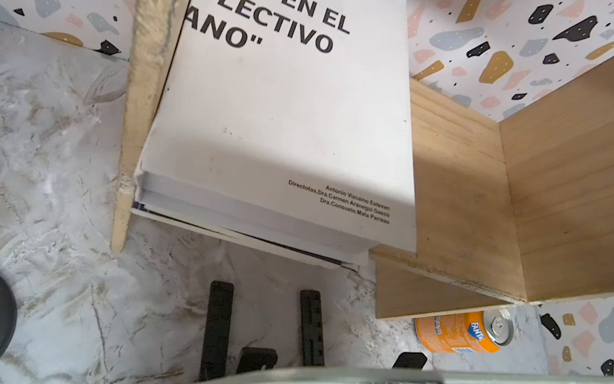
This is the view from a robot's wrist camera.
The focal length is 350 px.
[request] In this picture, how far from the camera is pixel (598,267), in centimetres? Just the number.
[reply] 32.6
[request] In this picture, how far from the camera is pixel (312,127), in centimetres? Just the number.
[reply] 20.0
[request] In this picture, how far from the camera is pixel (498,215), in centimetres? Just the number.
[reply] 38.7
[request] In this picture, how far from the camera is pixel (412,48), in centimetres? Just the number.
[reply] 52.2
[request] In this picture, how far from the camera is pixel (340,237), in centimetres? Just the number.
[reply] 19.6
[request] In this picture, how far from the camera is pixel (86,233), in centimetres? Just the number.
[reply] 36.9
